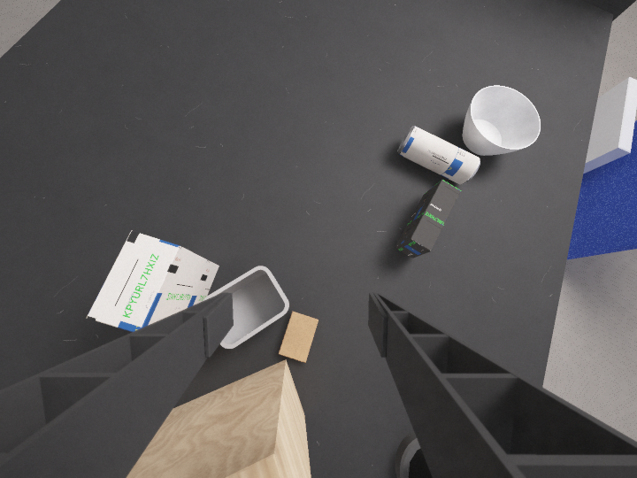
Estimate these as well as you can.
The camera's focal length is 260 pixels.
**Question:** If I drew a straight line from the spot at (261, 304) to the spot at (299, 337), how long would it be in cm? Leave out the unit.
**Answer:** 8

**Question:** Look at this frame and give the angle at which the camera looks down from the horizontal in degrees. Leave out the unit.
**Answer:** 75

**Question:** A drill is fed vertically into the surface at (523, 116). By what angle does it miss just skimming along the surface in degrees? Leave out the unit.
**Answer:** 20

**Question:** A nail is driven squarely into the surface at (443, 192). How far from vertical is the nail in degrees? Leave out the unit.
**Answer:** 0

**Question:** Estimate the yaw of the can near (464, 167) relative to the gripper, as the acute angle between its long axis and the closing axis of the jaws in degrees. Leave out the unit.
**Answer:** 26

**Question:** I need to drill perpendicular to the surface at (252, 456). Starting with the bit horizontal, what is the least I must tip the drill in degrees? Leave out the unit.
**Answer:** 0

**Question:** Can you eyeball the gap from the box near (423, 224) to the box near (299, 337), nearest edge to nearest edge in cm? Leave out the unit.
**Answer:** 18

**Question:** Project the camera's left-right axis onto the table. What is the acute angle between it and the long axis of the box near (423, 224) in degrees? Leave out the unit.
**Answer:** 58

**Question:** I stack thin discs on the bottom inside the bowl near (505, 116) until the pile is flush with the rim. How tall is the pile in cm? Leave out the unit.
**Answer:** 6

